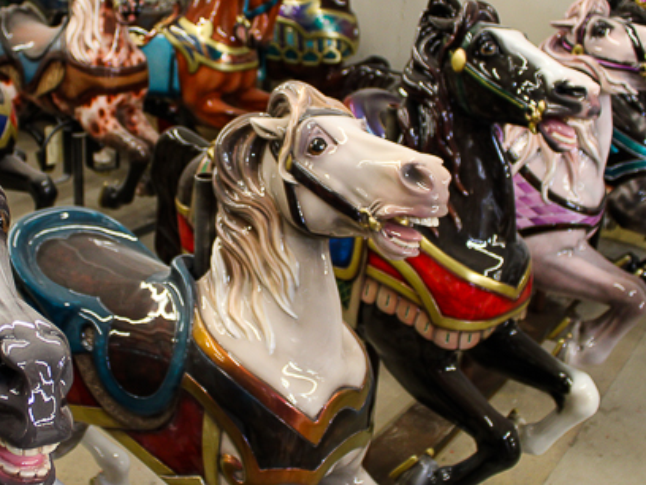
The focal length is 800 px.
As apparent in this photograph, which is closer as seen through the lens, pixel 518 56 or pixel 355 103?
pixel 518 56

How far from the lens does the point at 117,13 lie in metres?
3.60

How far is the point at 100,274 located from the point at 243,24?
105 inches

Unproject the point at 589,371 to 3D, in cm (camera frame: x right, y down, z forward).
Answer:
(109, 53, 341)

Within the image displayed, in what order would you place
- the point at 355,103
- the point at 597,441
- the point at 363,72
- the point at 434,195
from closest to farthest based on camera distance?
the point at 434,195, the point at 355,103, the point at 597,441, the point at 363,72

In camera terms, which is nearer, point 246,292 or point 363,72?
point 246,292

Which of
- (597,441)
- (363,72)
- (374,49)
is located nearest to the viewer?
(597,441)

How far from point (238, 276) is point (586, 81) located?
3.39 ft

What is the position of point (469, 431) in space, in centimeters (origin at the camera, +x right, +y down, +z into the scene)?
(38, 49, 214)

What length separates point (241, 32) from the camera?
4.04 m

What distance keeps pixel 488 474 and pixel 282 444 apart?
0.89m

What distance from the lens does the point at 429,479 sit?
2.20 metres

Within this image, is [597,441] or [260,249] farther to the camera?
[597,441]

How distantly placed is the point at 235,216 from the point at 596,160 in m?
1.58

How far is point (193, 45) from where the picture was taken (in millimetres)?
4005

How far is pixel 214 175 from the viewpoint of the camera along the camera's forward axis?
1.50m

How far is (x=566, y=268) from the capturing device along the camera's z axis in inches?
104

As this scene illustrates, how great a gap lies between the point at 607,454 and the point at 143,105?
108 inches

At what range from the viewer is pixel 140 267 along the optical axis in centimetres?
167

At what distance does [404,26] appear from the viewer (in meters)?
5.27

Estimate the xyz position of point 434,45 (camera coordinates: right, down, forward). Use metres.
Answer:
(0.28, -0.49, 2.03)

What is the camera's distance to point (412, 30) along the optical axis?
17.2ft

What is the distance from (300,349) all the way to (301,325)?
0.14ft
